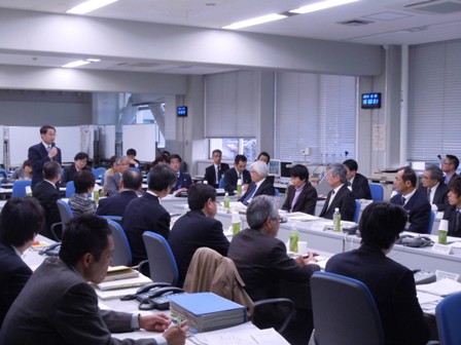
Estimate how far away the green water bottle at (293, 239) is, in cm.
497.1
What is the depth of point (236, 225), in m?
5.76
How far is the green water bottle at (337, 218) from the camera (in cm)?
618.4
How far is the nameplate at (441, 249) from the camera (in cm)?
511.0
